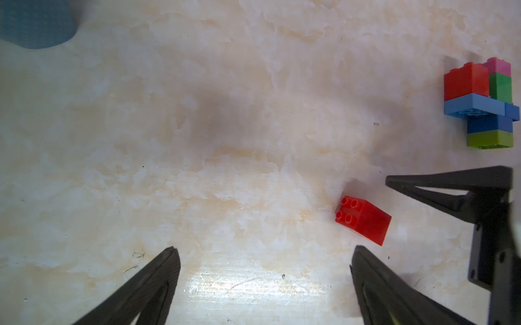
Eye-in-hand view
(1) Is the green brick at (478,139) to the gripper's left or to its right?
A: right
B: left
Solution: A
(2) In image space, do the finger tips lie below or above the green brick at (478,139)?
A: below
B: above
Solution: A
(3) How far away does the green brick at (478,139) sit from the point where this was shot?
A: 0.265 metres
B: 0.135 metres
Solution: A
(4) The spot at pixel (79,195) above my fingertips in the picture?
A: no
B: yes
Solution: B
